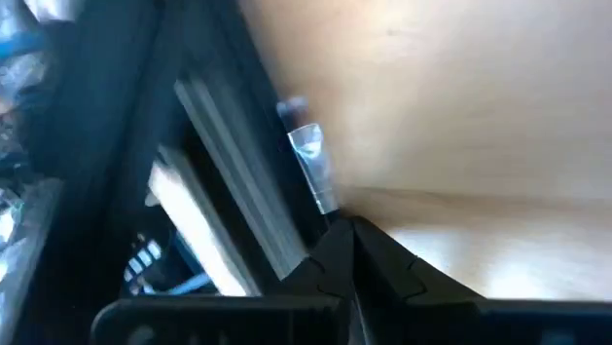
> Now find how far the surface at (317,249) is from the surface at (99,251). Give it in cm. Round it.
6 centimeters
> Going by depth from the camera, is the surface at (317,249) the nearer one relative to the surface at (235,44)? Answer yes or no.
Yes
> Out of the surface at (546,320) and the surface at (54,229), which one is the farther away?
The surface at (54,229)
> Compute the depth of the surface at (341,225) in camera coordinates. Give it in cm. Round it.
9 centimeters
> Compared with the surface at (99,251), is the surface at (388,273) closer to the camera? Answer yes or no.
Yes
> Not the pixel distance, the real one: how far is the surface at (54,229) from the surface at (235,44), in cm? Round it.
7 centimeters
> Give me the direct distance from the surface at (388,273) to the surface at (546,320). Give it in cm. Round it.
3 centimeters
